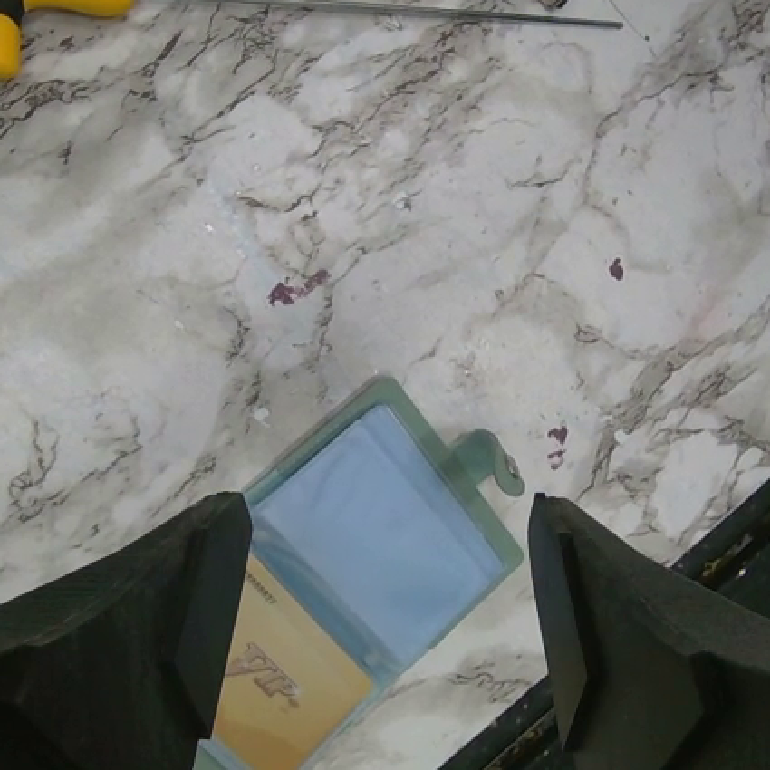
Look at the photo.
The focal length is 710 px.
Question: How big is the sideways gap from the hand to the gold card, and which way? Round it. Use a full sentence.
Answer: The off-center distance of the gold card from the gripper centerline is 4cm left.

